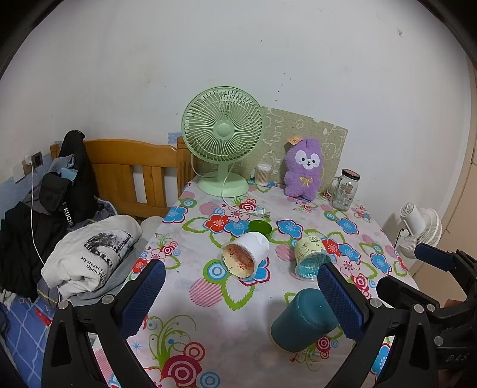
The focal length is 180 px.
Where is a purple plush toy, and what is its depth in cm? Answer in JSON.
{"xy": [303, 159], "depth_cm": 58.6}
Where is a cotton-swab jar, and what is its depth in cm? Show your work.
Position in the image: (262, 170)
Endpoints: (259, 185), (265, 163)
Apparent span = sqrt((265 - 259)^2 + (185 - 163)^2) = 23 px
Physical span: about 8.6 cm
Distance from the camera = focal length * physical span / apparent span = 180 * 8.6 / 23 = 67.3 cm
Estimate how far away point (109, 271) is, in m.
0.373
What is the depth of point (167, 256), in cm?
33.7
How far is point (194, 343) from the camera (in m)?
0.204
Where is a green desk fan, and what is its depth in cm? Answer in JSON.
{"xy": [222, 121], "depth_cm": 41.1}
